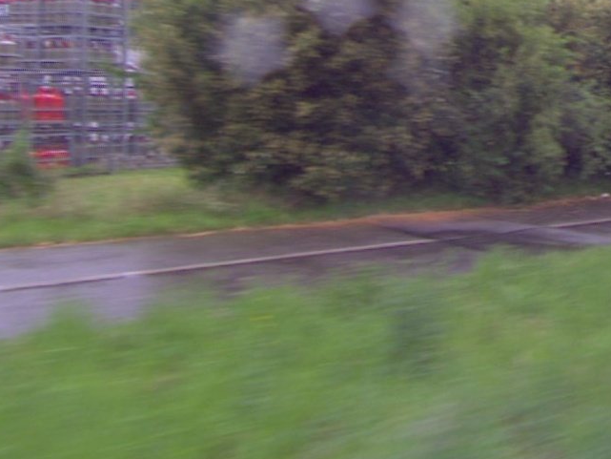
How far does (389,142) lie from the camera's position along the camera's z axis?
1201 cm

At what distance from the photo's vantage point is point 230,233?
34.9ft

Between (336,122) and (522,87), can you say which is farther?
(522,87)

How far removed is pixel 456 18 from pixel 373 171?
3.40m

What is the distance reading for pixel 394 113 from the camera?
12.1 meters

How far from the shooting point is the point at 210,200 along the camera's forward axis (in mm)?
10881

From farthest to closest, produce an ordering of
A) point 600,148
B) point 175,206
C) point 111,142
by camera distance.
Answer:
point 111,142
point 600,148
point 175,206

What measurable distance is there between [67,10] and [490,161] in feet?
33.9

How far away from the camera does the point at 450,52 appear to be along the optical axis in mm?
13967

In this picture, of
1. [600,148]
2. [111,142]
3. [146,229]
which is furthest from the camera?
[111,142]

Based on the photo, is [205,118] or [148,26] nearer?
[148,26]

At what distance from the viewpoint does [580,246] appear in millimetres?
7757

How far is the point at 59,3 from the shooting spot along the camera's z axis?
19636 millimetres

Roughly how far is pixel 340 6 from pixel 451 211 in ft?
9.23

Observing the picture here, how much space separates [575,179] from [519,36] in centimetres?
235

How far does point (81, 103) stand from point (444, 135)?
898cm

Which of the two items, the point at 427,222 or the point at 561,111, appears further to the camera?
the point at 561,111

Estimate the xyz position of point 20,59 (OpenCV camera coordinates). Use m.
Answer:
(-5.61, -3.34, 20.48)

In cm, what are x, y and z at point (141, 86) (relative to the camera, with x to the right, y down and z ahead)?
(-205, -179, 1282)

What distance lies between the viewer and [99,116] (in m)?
20.2

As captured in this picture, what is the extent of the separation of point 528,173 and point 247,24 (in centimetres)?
428

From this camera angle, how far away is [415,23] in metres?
12.3

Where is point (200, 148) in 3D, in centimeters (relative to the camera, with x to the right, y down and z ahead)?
(-121, -95, 1189)
